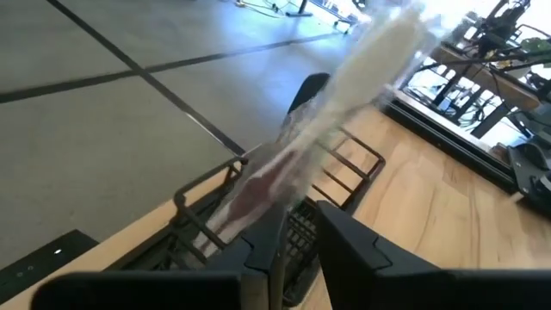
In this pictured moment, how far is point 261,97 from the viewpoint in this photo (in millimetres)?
2091

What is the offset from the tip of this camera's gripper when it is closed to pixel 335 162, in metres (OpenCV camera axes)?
(0.067, -0.013, 0.264)

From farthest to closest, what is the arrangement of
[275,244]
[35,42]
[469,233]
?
1. [35,42]
2. [469,233]
3. [275,244]

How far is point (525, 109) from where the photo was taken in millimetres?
1364

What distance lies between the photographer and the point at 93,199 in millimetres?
1093

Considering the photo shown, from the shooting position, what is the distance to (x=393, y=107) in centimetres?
54.4

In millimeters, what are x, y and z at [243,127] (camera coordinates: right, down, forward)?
(-215, -192, 1759)

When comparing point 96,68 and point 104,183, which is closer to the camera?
point 104,183

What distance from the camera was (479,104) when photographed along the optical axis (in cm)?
246.8

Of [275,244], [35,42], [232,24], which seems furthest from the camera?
[232,24]

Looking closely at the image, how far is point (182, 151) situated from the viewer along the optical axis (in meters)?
1.439

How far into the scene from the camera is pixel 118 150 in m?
1.303

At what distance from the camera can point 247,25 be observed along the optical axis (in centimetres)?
314.0

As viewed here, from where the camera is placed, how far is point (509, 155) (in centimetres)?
57.2

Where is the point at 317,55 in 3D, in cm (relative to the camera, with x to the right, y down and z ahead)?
(45.6, -116.6, 318.1)

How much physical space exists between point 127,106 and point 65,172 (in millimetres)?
532

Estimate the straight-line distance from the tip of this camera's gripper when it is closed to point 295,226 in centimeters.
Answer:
14.6

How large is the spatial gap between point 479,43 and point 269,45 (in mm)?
1968

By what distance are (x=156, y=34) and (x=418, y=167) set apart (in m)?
2.386

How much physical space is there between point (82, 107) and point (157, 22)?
1.339 metres

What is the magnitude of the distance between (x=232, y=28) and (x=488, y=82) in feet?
7.784

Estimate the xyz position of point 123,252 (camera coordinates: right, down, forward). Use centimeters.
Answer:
(-11.0, 6.8, 19.8)

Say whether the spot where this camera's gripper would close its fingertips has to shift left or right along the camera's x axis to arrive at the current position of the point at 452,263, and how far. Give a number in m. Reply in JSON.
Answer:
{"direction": "right", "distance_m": 0.187}

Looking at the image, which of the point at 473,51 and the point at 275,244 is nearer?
the point at 275,244

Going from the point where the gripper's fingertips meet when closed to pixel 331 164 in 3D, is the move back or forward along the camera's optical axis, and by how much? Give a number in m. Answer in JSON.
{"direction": "forward", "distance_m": 0.256}

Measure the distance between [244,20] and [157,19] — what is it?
1.084 metres
